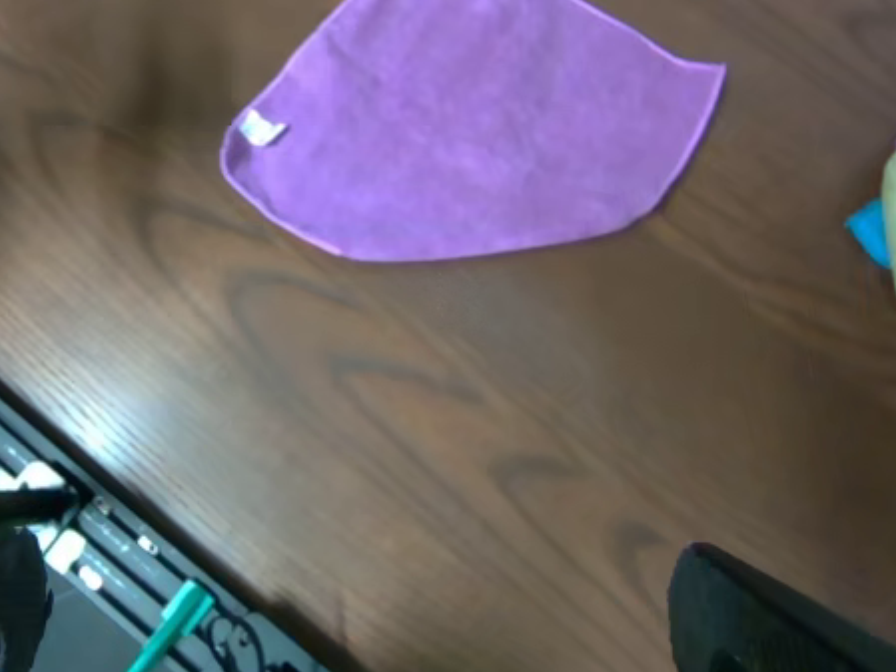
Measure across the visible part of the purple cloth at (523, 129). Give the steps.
Physical span ~ 36.7 cm
Opposite edges: (230, 129), (703, 129)
Apparent span = 703 - 230 = 473 px
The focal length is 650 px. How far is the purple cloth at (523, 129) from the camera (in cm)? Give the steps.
Distance from the camera = focal length * physical span / apparent span = 650 * 36.7 / 473 = 50.4 cm
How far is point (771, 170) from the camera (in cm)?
49.5
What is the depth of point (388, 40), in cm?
51.5
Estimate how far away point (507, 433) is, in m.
0.458
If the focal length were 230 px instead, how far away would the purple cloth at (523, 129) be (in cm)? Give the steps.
Distance from the camera = focal length * physical span / apparent span = 230 * 36.7 / 473 = 17.8 cm
